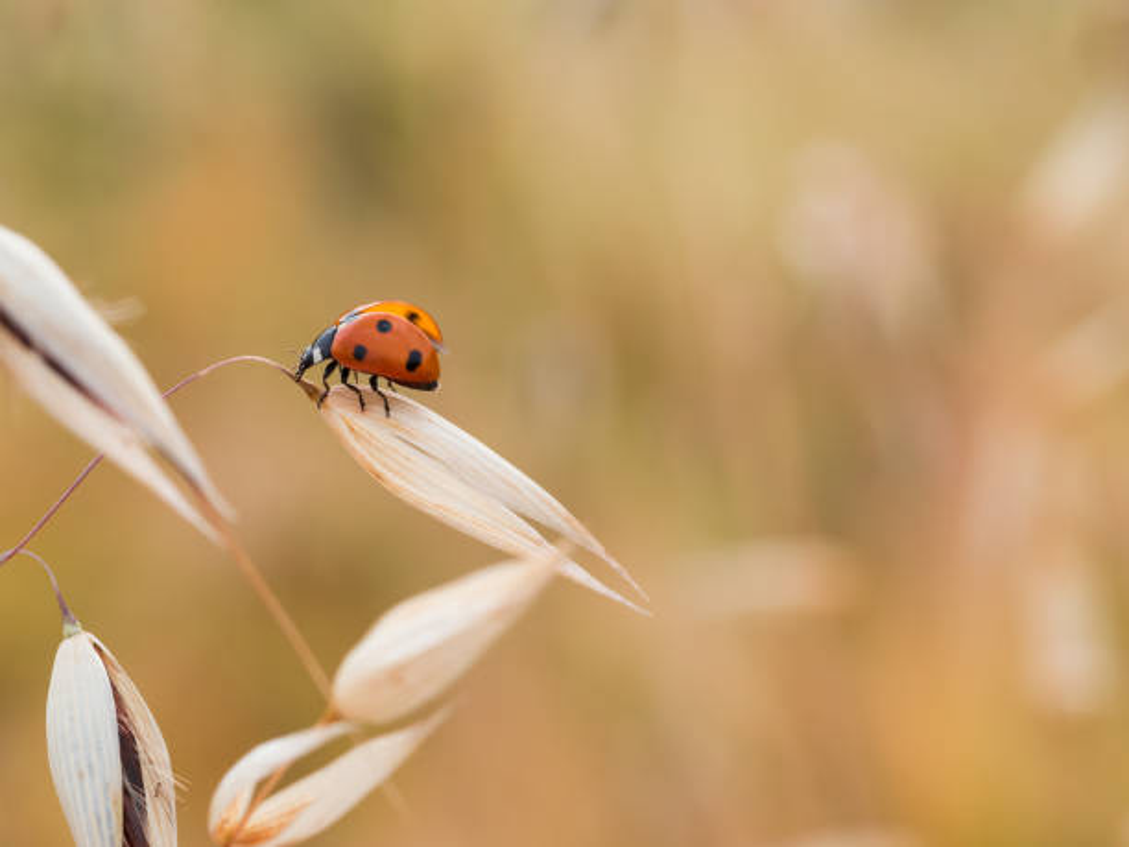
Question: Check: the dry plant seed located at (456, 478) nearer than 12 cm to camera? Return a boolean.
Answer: True

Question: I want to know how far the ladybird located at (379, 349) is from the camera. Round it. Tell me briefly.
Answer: It's 9 cm away.

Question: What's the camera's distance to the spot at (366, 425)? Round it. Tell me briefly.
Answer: The camera is 8 cm from the spot at (366, 425).

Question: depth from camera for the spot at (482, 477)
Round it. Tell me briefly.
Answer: Around 7 cm.

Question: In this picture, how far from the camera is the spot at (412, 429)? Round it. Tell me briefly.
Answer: Estimated at 8 cm.

